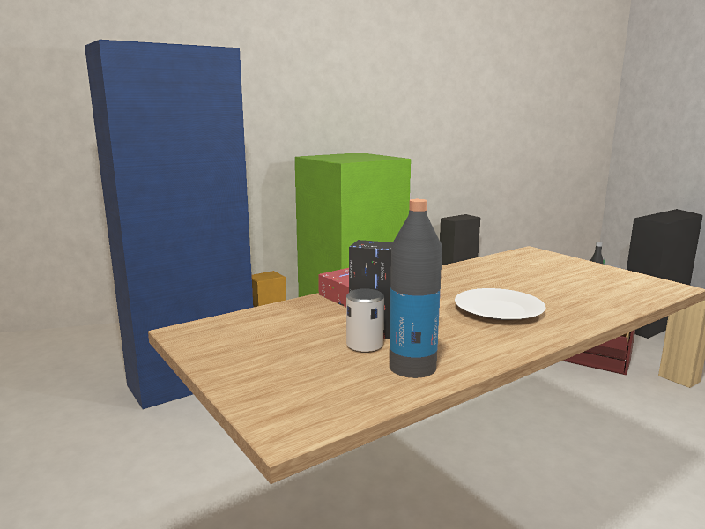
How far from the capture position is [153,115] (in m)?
2.21

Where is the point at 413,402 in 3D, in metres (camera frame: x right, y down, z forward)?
(0.100, 0.226, 0.906)

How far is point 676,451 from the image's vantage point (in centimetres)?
218.1

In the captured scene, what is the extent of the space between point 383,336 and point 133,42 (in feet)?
5.41

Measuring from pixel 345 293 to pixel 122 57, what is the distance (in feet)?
4.73

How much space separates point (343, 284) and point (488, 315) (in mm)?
345

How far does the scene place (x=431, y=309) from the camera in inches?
37.70

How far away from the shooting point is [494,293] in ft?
4.55

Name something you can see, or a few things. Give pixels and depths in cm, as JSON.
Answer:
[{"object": "can", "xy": [365, 320], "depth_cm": 106.3}, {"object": "plate", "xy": [500, 303], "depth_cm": 134.1}, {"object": "bottle", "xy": [415, 295], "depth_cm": 94.3}]

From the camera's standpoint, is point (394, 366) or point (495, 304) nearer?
point (394, 366)

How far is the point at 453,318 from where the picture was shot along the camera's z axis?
4.129 feet

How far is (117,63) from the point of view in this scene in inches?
82.55

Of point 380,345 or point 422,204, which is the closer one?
point 422,204

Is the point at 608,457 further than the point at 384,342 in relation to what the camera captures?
Yes

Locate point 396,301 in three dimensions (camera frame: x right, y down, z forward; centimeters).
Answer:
(7.6, 6.4, 96.5)

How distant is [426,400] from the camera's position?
0.91 m

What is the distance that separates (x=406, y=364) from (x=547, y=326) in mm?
407

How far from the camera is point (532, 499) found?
6.293 ft
